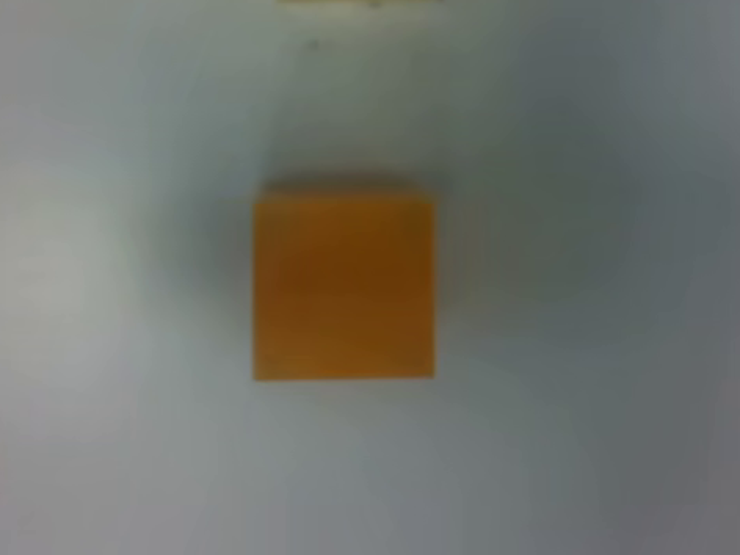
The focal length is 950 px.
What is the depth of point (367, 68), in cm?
23.5
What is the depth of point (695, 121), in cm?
23.9
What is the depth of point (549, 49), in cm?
23.7
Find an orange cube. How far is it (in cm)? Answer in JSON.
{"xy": [344, 257], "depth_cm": 19.9}
